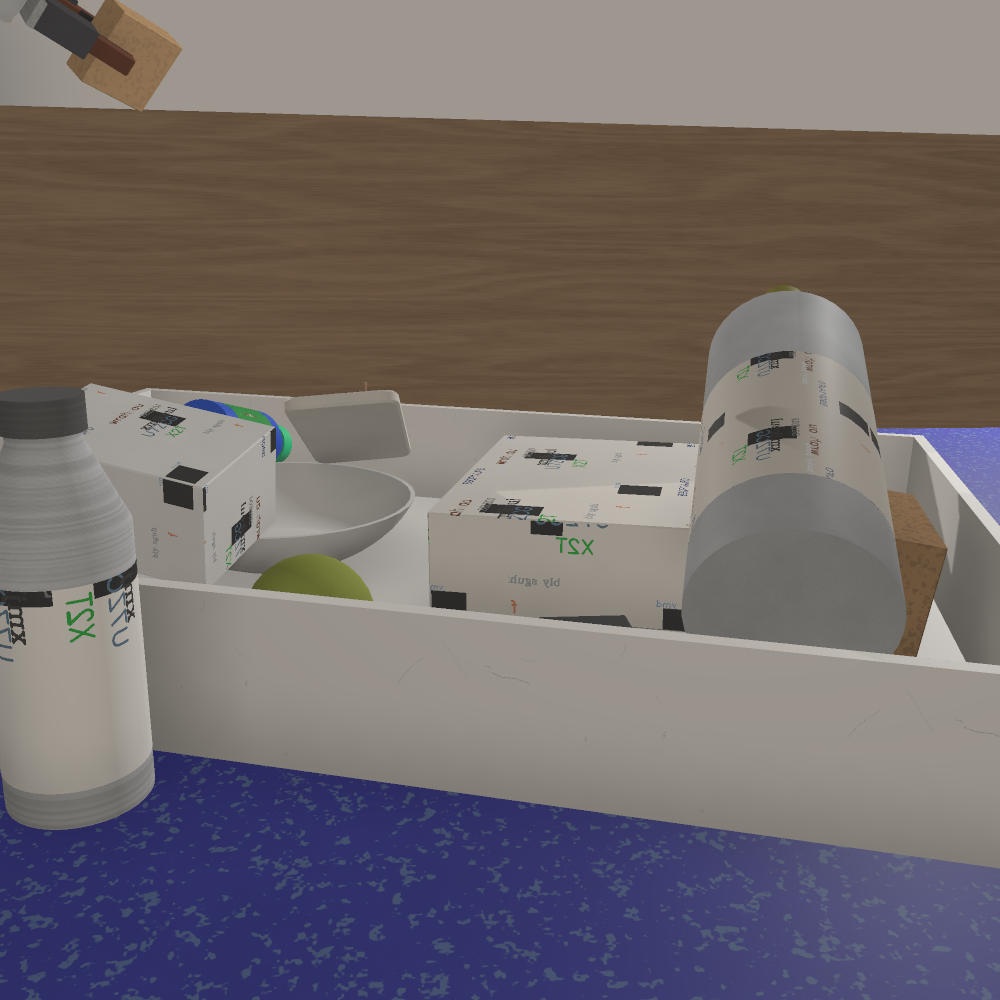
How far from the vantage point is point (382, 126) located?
3.571 ft

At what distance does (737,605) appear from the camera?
0.416 metres

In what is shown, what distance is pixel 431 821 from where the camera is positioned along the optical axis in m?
0.385

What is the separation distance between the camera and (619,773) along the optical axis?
0.386 metres

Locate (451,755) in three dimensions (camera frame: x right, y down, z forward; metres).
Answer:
(-0.019, 0.101, 0.400)

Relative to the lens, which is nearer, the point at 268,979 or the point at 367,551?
the point at 268,979

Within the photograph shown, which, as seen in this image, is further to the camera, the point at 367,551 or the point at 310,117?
the point at 310,117

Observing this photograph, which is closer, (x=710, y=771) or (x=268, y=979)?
(x=268, y=979)

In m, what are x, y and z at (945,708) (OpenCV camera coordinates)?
(0.155, 0.072, 0.352)

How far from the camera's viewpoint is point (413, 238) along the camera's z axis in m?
1.125

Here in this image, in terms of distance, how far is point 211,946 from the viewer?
0.318 meters

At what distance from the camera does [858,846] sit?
37.3 cm

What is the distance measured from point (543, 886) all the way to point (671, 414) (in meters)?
0.921

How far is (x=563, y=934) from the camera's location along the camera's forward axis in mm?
327

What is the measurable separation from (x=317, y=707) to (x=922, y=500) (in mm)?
439

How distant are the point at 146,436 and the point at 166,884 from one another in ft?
0.849

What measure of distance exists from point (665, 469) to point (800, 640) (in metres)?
0.244
